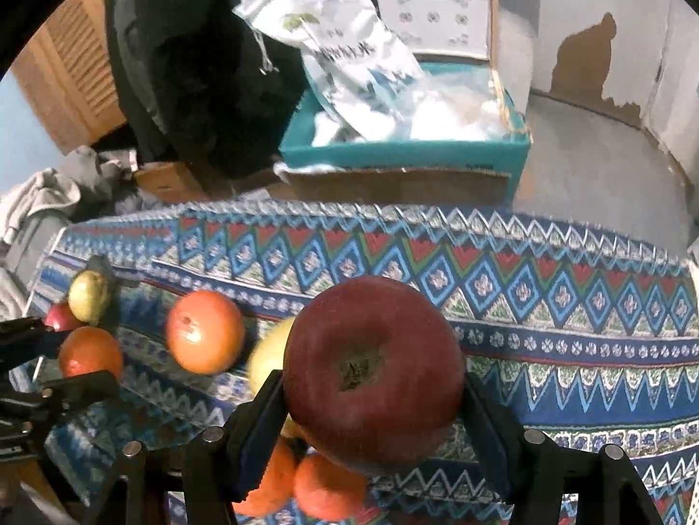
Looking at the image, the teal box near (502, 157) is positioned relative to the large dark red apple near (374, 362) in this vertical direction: up.
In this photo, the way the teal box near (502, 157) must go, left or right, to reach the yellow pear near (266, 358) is left.
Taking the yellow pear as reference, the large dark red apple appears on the right side in the photo.
